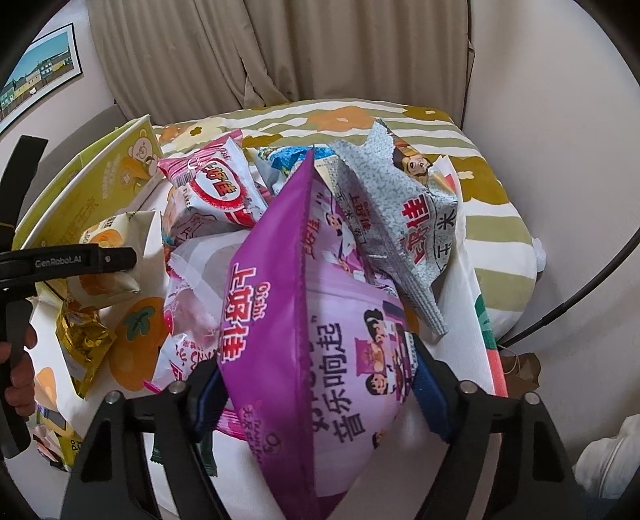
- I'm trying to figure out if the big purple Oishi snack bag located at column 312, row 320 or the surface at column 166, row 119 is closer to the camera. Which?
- the big purple Oishi snack bag located at column 312, row 320
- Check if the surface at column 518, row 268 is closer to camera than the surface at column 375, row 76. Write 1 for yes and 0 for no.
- 1
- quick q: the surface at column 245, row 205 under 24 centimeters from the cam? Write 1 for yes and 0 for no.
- 1
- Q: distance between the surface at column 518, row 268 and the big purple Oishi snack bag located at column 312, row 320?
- ~50.6 centimeters
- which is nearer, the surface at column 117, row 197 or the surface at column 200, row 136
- the surface at column 117, row 197
